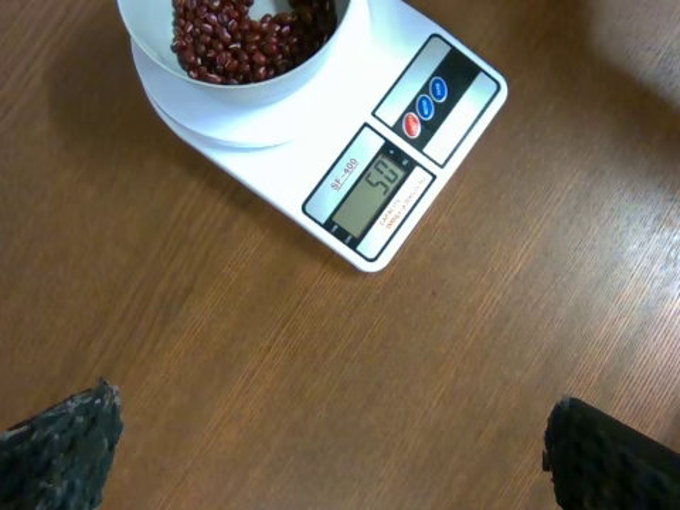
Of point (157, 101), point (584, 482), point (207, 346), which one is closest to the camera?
point (584, 482)

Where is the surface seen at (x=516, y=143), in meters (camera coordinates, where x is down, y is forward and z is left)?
(-0.074, 0.304, -0.117)

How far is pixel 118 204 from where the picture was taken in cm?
30.3

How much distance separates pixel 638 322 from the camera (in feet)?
0.952

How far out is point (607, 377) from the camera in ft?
0.941

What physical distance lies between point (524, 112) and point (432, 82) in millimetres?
69

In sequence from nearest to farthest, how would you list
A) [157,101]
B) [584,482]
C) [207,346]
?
1. [584,482]
2. [157,101]
3. [207,346]

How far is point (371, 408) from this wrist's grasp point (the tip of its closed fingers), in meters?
0.201

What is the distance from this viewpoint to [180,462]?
0.283 m

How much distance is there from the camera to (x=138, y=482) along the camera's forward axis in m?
0.282

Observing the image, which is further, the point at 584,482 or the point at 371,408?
the point at 371,408

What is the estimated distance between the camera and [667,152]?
0.992ft

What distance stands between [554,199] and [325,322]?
6.68 inches

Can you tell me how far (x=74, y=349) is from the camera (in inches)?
11.49

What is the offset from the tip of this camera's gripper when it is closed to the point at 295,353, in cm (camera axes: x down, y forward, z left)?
(2.8, 19.5, 2.7)

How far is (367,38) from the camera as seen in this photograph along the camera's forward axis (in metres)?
0.281

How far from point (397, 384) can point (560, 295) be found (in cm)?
11.9

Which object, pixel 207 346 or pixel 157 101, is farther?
pixel 207 346

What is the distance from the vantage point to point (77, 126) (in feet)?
1.015

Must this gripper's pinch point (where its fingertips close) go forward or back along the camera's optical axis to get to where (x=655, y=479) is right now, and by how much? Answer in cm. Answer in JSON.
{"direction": "back", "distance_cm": 2.8}

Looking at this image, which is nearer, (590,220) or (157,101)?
(157,101)

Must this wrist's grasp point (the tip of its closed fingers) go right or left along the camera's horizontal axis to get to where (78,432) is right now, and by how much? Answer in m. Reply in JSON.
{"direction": "left", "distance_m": 0.046}

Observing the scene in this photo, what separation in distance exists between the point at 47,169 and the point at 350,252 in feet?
0.695

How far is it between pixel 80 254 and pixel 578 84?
0.350 metres

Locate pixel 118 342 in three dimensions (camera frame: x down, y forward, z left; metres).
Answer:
(0.056, 0.292, 0.141)

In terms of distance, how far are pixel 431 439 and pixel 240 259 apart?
165 millimetres

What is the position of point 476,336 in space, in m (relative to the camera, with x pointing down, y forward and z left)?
(0.051, 0.290, -0.086)
